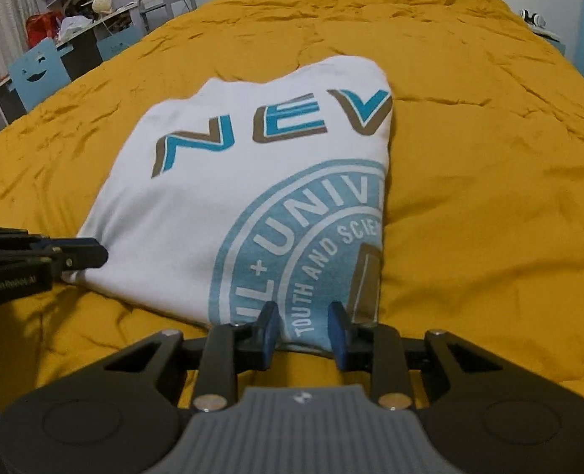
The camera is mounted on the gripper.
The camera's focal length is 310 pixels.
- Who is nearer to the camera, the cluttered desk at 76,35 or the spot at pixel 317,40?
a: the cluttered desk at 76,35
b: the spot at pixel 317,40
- b
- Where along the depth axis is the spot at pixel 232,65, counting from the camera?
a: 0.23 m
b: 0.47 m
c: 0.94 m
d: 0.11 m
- b
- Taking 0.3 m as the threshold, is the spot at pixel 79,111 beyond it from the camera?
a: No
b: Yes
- b
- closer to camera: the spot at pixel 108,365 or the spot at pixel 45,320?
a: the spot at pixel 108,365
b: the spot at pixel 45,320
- a
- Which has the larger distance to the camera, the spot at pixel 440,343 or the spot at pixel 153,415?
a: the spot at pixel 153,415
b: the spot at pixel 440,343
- b
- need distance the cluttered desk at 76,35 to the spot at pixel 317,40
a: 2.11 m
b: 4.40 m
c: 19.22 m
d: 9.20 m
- a
